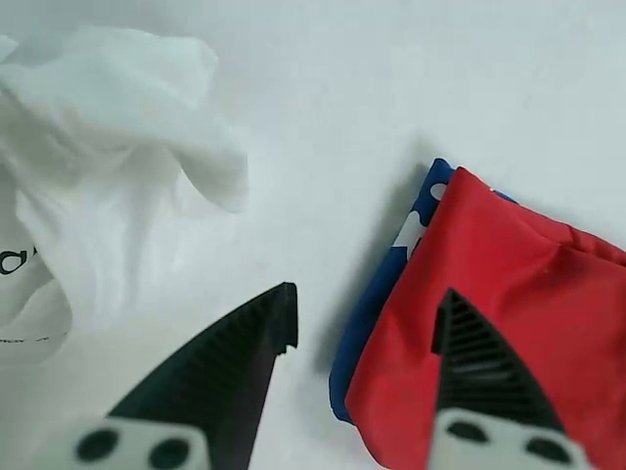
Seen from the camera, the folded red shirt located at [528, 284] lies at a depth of 0.240 meters.
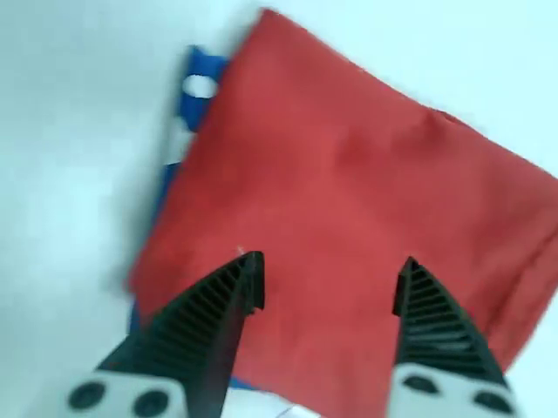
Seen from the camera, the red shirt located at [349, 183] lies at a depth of 0.193 meters.
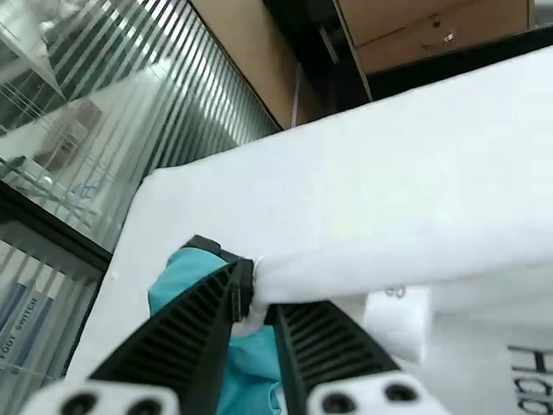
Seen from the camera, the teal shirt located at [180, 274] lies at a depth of 0.468 meters.
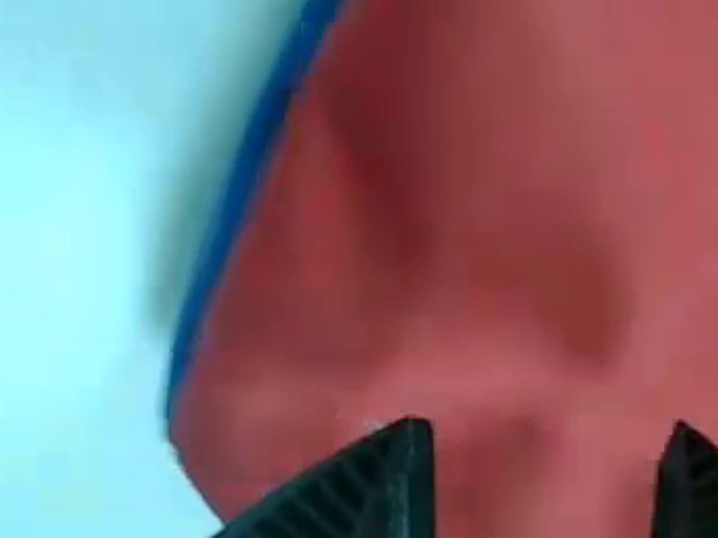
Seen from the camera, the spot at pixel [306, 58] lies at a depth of 0.149 meters.
